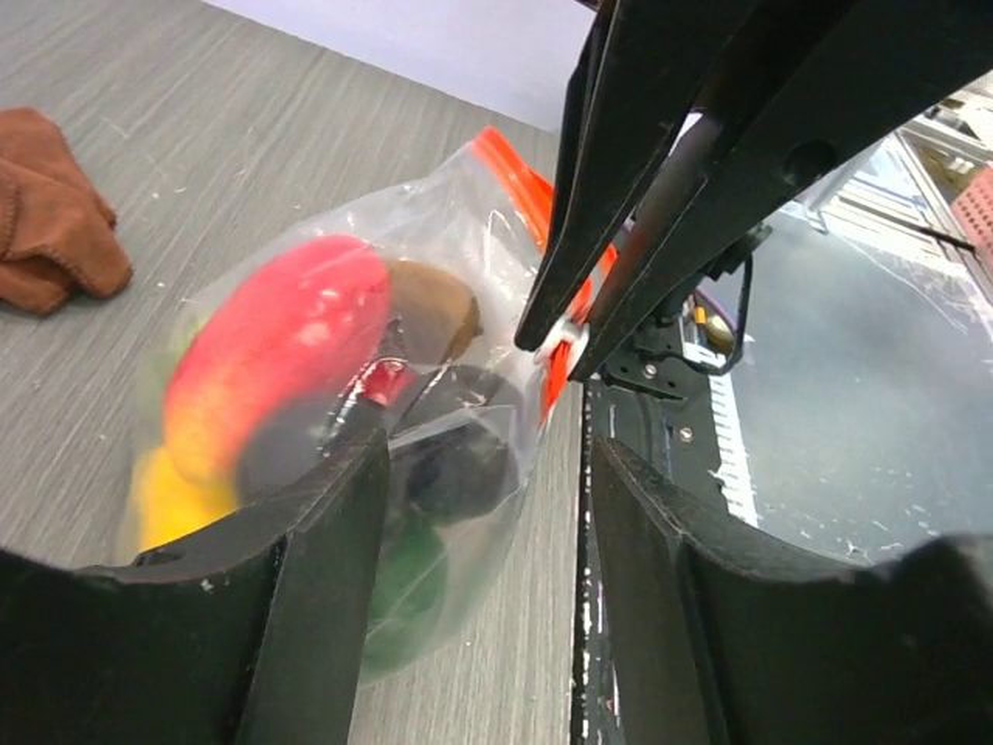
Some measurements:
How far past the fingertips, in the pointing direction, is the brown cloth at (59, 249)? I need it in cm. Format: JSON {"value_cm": 17.9}
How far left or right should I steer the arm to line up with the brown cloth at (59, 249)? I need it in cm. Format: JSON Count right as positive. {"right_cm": -23.7}
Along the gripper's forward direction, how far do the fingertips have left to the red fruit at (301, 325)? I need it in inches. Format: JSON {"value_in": 2.8}
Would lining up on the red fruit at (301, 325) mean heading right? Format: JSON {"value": false}
